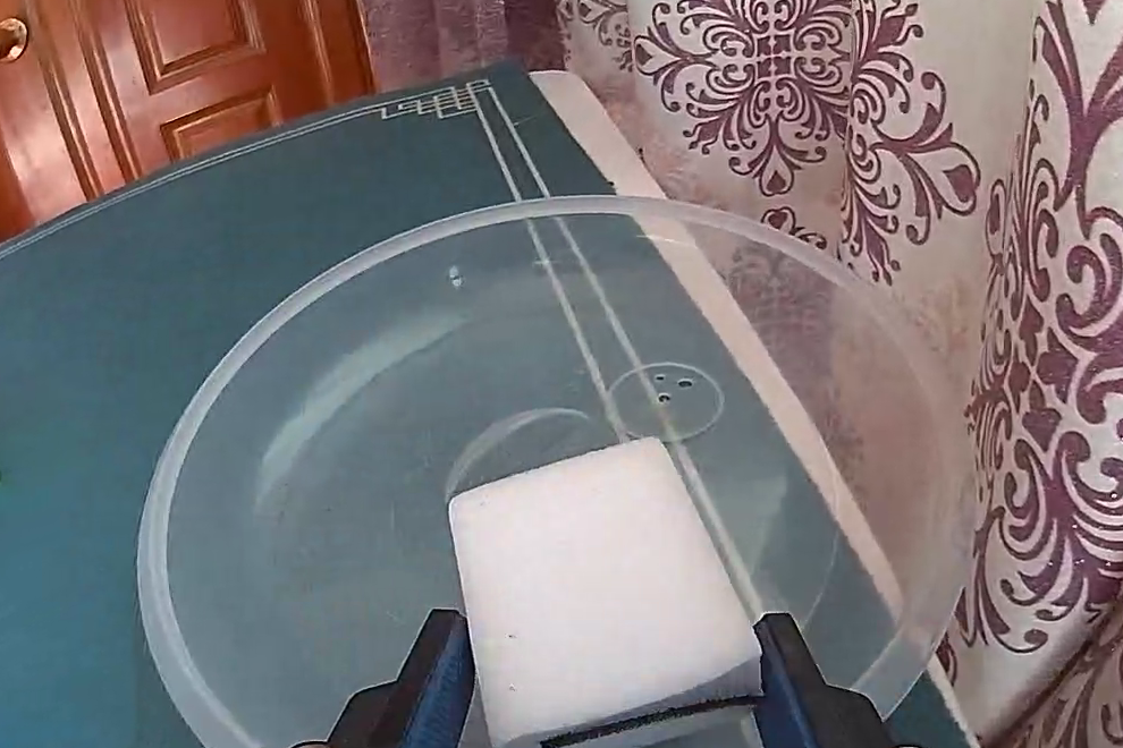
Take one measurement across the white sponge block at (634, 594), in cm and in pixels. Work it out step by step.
Actual size ≈ 4.4 cm
Edge pixels: (471, 641), (726, 569)
Size in pixels = √((726 - 471)² + (641 - 569)²) = 265 px
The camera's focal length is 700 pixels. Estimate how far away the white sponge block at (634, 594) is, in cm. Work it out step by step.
Distance = focal length × actual size / size in pixels = 700 × 4.4 / 265 = 11.6 cm
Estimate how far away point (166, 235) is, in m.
0.370
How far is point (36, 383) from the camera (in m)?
0.278
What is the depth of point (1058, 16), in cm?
7.4
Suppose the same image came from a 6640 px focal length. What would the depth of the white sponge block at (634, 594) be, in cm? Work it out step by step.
Distance = focal length × actual size / size in pixels = 6640 × 4.4 / 265 = 110.2 cm
